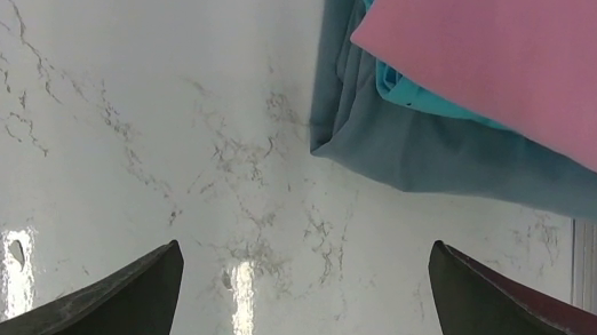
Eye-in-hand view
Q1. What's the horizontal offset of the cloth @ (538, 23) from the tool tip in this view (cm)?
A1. right by 12.1 centimeters

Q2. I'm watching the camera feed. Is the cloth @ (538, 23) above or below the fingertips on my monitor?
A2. above

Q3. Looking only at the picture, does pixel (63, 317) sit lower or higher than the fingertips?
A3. lower

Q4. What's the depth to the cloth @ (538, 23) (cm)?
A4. 22.8 centimeters

